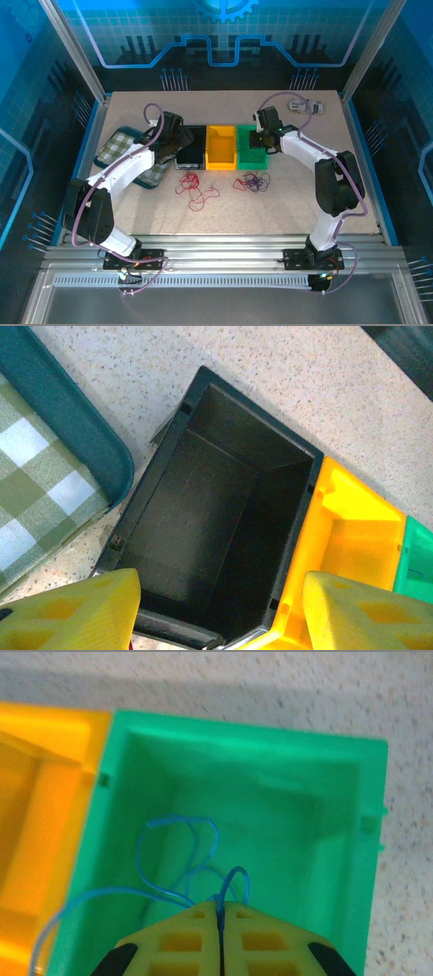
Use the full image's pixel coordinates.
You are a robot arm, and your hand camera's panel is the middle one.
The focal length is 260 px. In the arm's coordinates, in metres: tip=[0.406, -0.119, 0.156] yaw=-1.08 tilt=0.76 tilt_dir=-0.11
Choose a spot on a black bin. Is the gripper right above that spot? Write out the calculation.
Black bin: pixel (202, 521)
Going straight down, the gripper lands at: (140, 548)
Offset right in the picture: about 0.055 m
Offset up in the picture: about 0.023 m
Picture right, in the arm's axes = (cos(yaw), sin(yaw)) = (cos(-1.08), sin(-1.08)) = (0.471, -0.882)
Picture up, in the arm's axes = (-sin(yaw), cos(yaw)) = (0.882, 0.471)
Move = offset right * picture right + offset up * picture up = 0.055 * (0.471, -0.882) + 0.023 * (0.882, 0.471) = (0.046, -0.038) m
New position = tip + move = (0.406, -0.119) + (0.046, -0.038) = (0.452, -0.157) m
Length of the move = sqrt(0.046^2 + (-0.038)^2) = 0.060 m
Lined up (within 0.02 m)? 0.060 >= 0.02, so no
